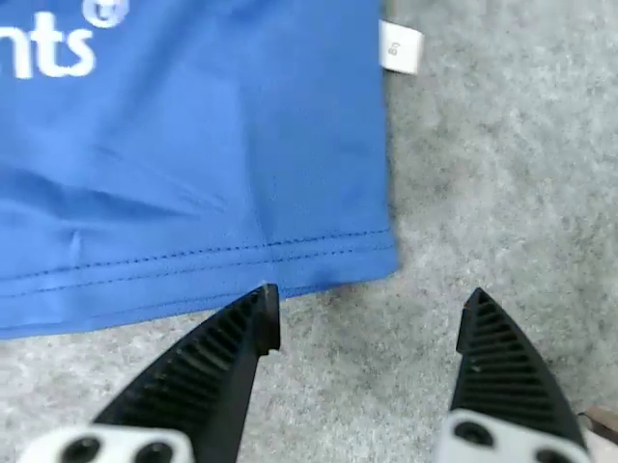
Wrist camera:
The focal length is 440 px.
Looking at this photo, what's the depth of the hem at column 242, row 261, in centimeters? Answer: about 16.1 centimeters
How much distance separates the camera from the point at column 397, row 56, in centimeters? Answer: about 15.7 centimeters
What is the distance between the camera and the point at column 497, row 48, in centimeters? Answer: about 16.1 centimeters
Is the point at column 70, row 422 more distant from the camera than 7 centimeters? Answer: yes
